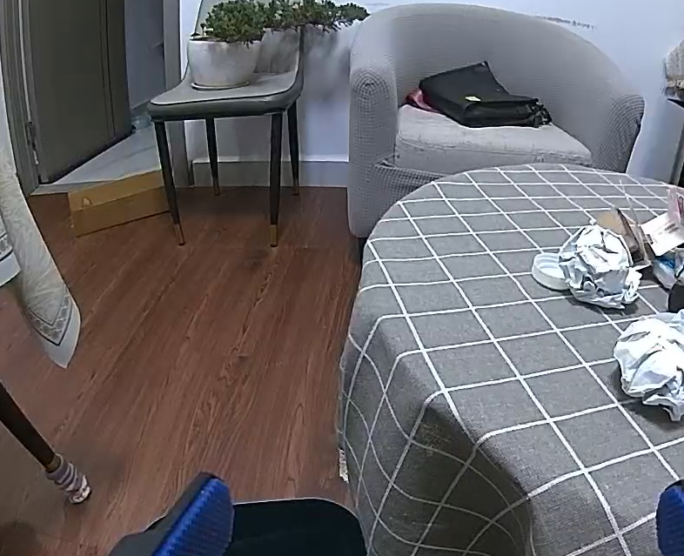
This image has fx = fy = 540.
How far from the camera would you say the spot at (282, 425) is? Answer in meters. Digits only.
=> 0.944
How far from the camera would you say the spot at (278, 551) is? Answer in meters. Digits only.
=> 0.506
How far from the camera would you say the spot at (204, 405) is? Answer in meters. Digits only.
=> 0.994
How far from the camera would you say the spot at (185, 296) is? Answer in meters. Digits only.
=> 1.333
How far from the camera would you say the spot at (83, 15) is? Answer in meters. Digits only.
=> 2.233
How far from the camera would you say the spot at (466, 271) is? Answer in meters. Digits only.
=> 0.348
